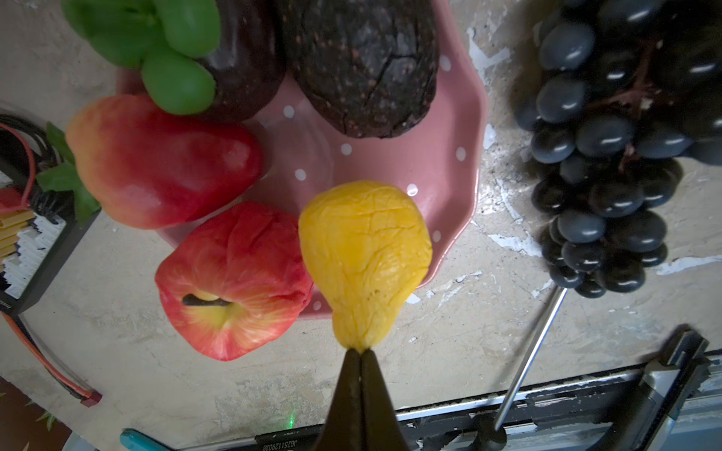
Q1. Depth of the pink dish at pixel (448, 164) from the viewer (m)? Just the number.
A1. 0.142

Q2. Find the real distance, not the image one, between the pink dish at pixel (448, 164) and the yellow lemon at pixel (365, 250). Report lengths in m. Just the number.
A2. 0.083

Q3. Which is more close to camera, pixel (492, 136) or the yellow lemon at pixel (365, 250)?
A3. yellow lemon at pixel (365, 250)

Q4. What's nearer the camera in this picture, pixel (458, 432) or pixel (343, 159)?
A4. pixel (343, 159)

